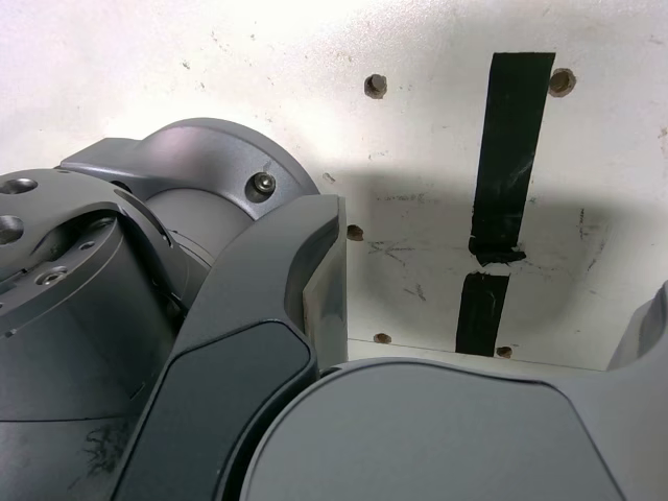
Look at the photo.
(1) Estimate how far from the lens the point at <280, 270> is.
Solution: Roughly 8.5 cm
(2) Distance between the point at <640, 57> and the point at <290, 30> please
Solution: Roughly 11.2 cm
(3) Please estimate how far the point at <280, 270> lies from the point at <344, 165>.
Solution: Roughly 9.2 cm
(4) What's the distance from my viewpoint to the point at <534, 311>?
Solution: Roughly 18.8 cm
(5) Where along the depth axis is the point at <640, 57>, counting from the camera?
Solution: Roughly 12.4 cm
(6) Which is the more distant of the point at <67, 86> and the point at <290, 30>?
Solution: The point at <67, 86>
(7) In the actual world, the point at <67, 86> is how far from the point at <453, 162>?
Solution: Roughly 16.7 cm
